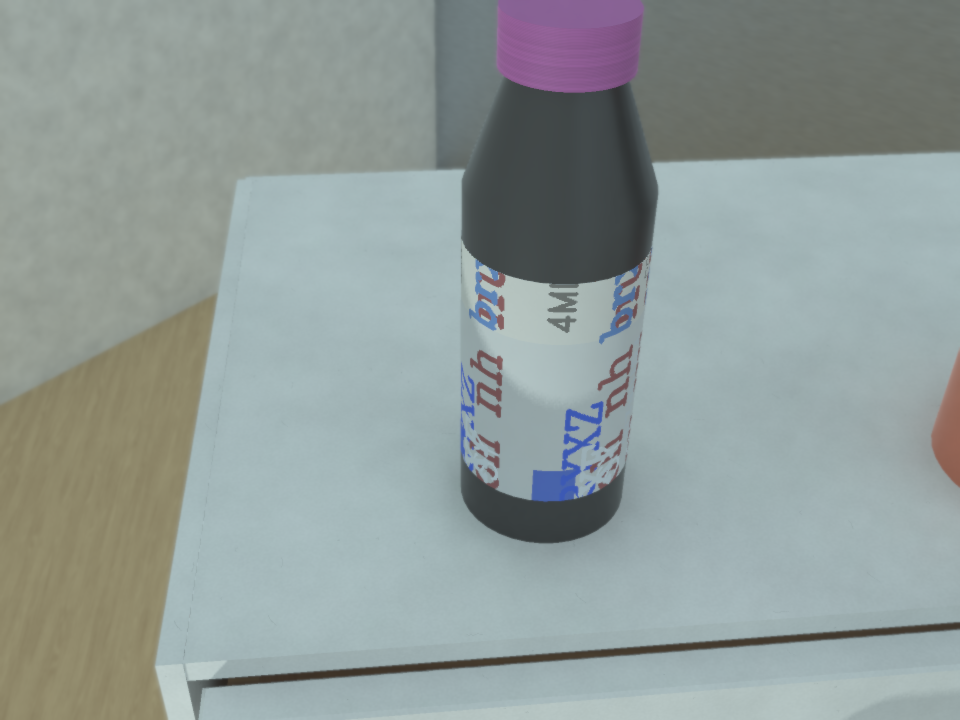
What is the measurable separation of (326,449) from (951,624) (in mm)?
260

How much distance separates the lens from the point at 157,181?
2.976 metres

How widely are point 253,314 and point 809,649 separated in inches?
8.15

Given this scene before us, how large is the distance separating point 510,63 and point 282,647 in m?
0.142

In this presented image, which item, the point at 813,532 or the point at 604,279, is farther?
the point at 813,532

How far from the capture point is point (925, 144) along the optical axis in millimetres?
2757

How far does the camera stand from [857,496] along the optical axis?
0.298 metres

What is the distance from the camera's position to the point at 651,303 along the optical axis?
1.238 ft

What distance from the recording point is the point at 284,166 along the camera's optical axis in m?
3.333

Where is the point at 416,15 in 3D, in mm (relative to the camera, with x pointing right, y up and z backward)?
(-207, 1125, -3542)

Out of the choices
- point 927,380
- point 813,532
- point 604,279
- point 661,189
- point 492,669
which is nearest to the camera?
point 604,279

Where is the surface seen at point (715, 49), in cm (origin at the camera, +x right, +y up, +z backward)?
(65.4, 86.2, -301.2)

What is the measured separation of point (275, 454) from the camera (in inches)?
12.19

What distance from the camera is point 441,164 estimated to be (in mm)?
3908

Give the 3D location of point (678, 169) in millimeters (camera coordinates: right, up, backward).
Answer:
(85, 81, -464)

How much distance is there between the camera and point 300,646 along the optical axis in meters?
0.254

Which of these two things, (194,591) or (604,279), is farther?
(194,591)

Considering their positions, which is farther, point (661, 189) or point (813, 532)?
point (661, 189)

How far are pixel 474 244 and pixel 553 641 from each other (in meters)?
0.096

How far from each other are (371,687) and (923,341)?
21.9 cm

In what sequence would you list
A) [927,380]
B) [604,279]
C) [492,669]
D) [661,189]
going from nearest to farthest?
[604,279] < [492,669] < [927,380] < [661,189]

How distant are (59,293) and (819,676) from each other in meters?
2.875

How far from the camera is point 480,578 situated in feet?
0.893
